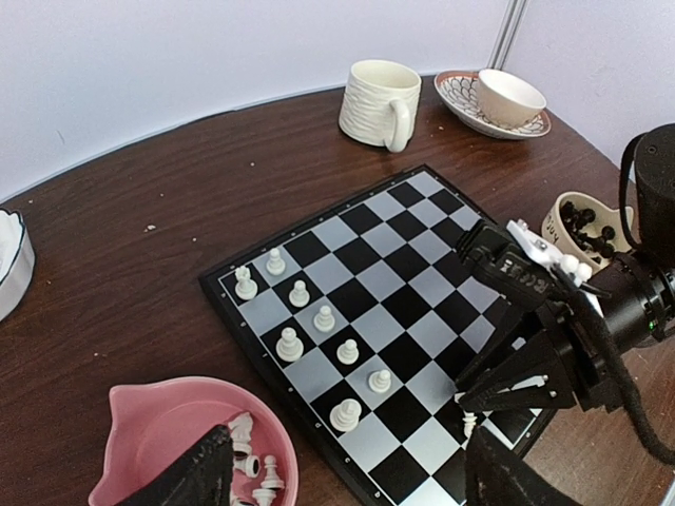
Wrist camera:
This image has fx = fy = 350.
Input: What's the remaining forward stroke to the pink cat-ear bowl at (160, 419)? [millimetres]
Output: 86 millimetres
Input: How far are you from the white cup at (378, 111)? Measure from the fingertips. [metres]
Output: 0.382 metres
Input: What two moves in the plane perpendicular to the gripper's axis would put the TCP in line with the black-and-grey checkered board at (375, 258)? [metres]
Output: right by 0.022 metres, down by 0.038 metres
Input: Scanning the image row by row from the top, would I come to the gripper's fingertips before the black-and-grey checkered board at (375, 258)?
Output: no
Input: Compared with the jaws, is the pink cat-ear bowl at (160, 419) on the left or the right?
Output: left
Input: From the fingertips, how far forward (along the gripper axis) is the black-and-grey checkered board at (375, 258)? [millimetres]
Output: 223 millimetres
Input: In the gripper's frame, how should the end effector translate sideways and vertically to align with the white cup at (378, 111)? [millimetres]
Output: right by 31 millimetres, up by 89 millimetres
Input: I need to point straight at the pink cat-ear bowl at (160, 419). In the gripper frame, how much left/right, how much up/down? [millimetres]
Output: left by 137 millimetres, down by 105 millimetres
